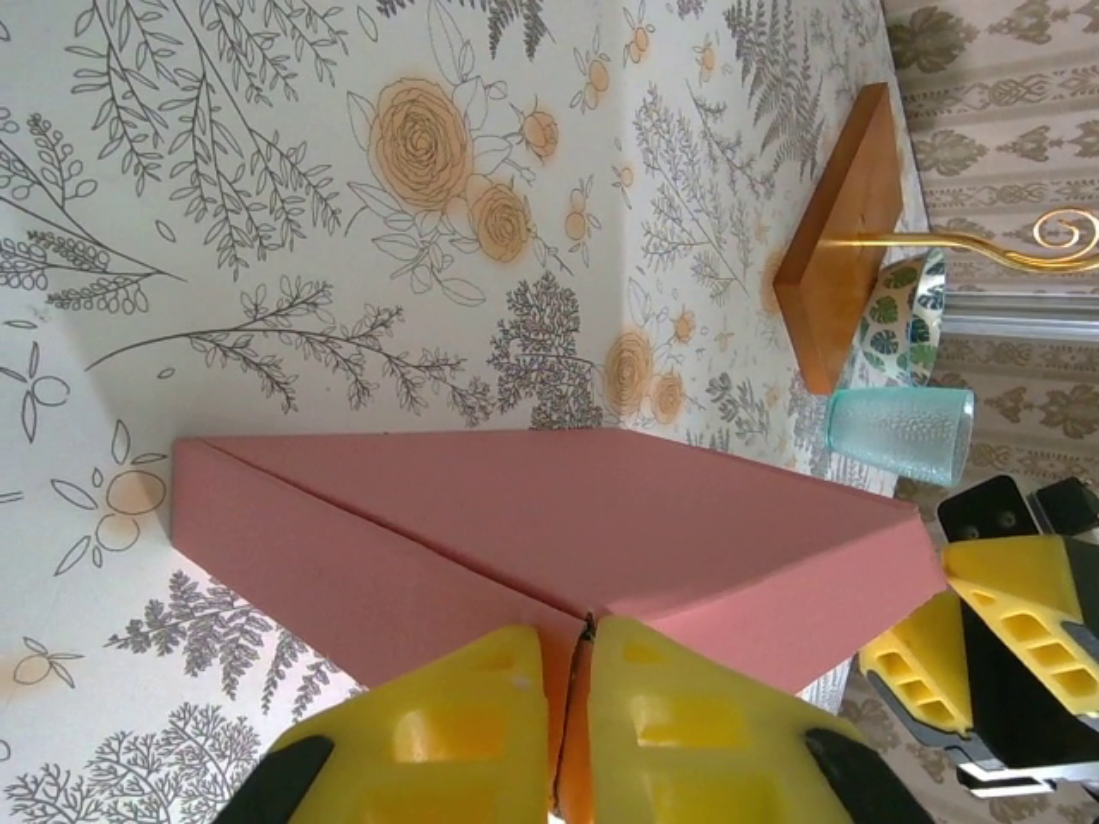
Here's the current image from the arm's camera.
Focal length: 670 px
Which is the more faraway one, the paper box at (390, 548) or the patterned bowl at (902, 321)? The patterned bowl.
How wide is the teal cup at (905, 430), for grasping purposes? 6.6cm.
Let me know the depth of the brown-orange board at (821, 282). 45.5cm.
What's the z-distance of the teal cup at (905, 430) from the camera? 51.2cm.
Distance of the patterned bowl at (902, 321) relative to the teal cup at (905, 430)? 8.4cm.
